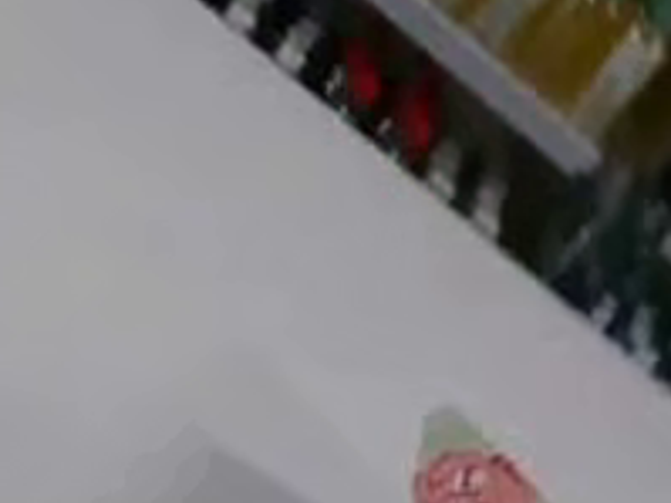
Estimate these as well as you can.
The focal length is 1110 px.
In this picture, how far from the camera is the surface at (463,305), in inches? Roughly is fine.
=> 20 in
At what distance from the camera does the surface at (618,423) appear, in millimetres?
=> 522 mm
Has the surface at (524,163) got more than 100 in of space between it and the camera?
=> no
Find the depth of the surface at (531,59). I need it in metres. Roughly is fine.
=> 1.25 m
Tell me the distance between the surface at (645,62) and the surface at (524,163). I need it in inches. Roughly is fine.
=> 9 in
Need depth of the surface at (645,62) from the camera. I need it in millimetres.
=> 1226 mm
